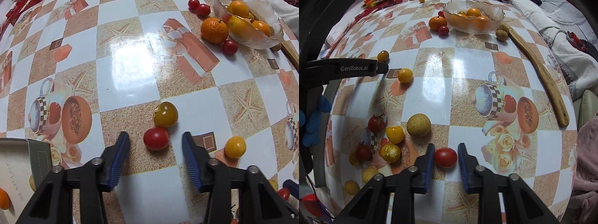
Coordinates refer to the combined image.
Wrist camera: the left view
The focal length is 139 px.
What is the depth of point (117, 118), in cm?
13.1
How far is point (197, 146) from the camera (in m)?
0.09
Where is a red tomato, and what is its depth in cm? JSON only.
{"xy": [155, 138], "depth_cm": 10.9}
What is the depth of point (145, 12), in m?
0.18
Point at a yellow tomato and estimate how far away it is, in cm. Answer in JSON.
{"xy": [166, 114], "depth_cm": 11.4}
